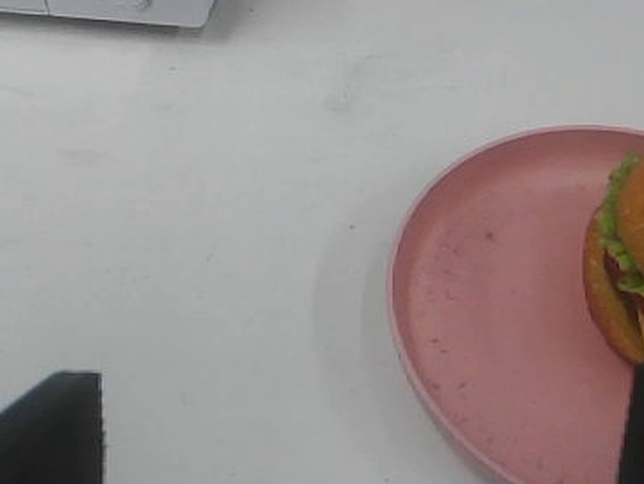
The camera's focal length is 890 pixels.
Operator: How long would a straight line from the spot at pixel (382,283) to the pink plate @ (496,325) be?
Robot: Approximately 5.9 cm.
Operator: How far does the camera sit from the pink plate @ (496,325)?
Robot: Approximately 40.7 cm.
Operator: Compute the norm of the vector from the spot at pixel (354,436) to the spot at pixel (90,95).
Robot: Approximately 25.5 cm.
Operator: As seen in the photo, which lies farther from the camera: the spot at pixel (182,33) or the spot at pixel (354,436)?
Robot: The spot at pixel (182,33).
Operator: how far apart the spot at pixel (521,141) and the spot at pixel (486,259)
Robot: Approximately 6.7 cm.
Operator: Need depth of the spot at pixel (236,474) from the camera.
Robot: Approximately 37.3 cm.
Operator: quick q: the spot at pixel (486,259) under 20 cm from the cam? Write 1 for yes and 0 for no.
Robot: 0
